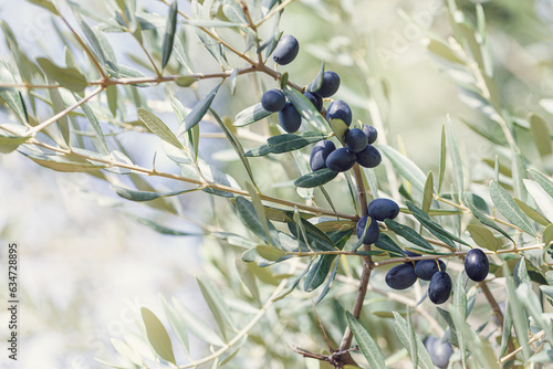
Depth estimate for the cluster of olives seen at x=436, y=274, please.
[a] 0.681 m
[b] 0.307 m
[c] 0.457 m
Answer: [c] 0.457 m
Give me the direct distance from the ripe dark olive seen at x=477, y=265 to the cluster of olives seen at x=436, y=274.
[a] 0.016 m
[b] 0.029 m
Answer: [b] 0.029 m
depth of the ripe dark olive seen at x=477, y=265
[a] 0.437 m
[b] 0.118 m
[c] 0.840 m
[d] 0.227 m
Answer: [a] 0.437 m
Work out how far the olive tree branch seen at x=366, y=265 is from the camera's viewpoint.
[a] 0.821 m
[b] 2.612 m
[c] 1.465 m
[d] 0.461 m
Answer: [d] 0.461 m
